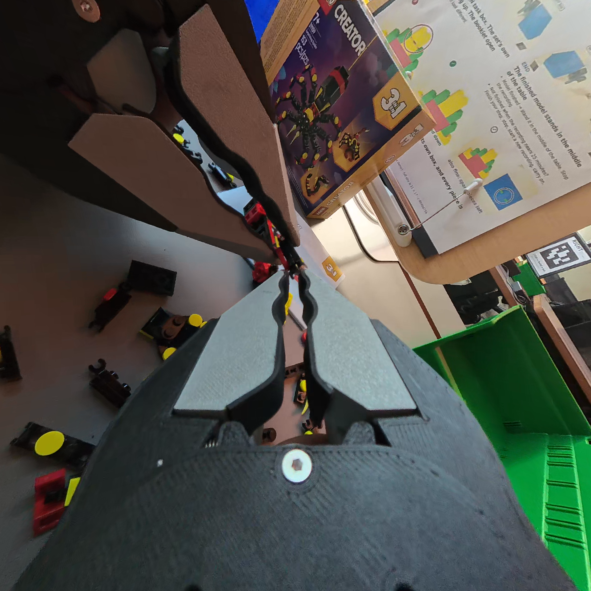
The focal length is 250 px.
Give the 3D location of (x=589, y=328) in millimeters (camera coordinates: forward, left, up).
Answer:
(1813, -2151, -242)

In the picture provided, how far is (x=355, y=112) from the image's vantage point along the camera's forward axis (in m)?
0.225

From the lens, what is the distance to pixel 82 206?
14.0cm

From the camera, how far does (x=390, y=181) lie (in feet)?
0.929

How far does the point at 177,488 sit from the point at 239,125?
0.119 m

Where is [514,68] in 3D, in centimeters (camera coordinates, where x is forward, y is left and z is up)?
(25.4, -22.4, 23.2)

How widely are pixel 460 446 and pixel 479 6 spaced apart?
42.5 centimetres

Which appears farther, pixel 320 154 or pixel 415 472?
pixel 320 154

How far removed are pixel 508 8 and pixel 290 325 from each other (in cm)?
39.3

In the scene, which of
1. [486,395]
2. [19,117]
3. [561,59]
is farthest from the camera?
[486,395]

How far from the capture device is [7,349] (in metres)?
0.096

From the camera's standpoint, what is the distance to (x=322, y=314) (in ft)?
0.323

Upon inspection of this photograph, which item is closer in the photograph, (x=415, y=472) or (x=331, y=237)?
(x=415, y=472)

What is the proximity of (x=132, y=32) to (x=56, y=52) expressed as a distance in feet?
0.109

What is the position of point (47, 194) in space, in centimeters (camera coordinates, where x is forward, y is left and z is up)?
(13.1, 13.1, 5.3)

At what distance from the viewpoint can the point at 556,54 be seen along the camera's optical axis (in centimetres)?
24.5

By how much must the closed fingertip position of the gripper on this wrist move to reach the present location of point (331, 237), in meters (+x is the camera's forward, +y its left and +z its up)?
(0.155, -0.046, 0.058)

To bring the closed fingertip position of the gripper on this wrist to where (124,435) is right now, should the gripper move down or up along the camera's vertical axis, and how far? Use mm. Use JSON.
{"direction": "down", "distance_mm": 47}

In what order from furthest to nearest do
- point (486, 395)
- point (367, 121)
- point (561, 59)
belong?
point (486, 395) → point (561, 59) → point (367, 121)

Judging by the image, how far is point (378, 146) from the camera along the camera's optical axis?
0.219 meters

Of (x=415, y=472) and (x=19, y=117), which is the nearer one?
(x=415, y=472)

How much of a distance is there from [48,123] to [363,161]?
0.219 meters

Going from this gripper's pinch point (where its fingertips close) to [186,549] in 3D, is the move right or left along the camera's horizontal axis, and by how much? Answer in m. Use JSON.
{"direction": "left", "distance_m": 0.017}

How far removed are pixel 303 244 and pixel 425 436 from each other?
0.220 metres

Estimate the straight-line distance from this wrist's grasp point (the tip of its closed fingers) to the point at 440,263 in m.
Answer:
0.206

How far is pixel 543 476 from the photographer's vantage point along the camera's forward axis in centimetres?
30.6

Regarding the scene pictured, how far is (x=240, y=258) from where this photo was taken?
200mm
